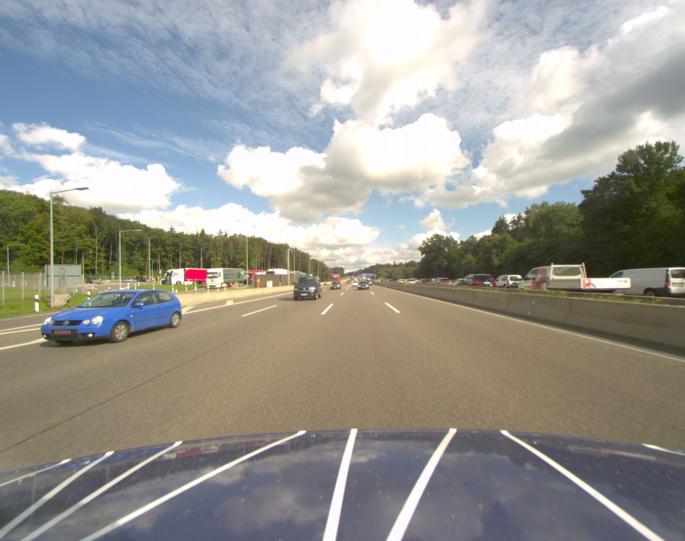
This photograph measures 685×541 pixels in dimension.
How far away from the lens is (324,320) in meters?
12.3

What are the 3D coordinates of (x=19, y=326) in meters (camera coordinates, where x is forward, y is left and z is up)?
(13.65, 14.47, -2.56)

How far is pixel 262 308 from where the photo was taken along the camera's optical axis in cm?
1859

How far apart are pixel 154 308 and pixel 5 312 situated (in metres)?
19.2

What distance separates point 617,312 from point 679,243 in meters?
43.3

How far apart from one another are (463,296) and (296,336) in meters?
12.0

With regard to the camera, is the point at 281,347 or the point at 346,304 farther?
the point at 346,304

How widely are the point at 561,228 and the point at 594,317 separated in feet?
186

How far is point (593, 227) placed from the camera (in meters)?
40.6

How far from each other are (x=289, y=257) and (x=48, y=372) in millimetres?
58644

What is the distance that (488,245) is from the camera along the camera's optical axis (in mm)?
75904

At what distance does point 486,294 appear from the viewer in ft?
46.3

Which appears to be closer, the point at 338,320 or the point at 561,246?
the point at 338,320

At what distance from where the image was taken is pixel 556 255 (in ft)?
159

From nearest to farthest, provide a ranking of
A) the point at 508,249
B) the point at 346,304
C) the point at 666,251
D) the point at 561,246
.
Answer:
the point at 346,304
the point at 666,251
the point at 561,246
the point at 508,249

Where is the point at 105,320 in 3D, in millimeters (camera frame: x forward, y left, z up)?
(7988, 6280, -1337)

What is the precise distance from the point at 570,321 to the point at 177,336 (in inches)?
480

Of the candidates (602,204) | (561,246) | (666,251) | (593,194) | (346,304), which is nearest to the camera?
(346,304)

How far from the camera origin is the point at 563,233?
5221 cm

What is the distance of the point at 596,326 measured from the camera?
733 cm

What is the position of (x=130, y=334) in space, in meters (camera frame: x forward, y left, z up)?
(8.52, 6.03, -1.84)

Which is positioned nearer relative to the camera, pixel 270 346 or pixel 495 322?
pixel 270 346

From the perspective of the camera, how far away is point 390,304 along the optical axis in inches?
716
